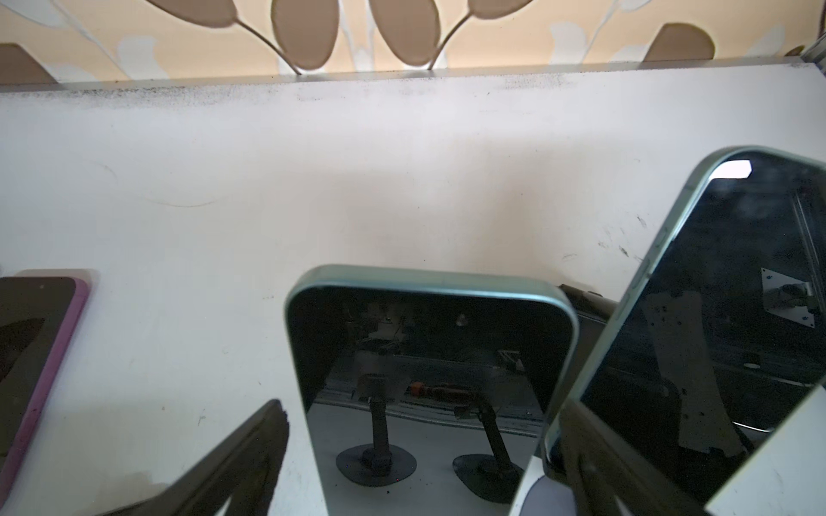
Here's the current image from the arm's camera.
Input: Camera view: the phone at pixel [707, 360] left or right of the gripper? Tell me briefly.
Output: Right!
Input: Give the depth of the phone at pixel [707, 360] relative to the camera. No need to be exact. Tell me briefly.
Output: I'd estimate 115 millimeters.
